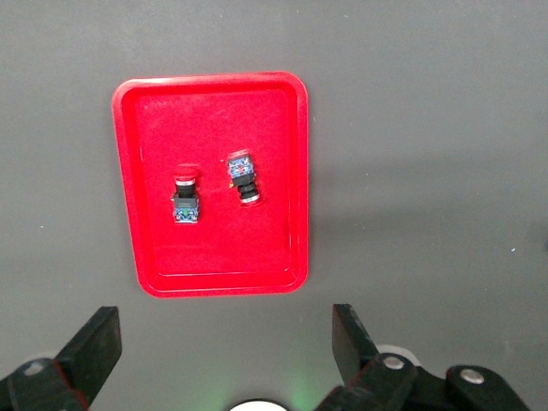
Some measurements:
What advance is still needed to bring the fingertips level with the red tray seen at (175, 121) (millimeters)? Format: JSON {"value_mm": 368}
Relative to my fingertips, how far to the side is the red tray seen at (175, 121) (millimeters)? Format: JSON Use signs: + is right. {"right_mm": -97}
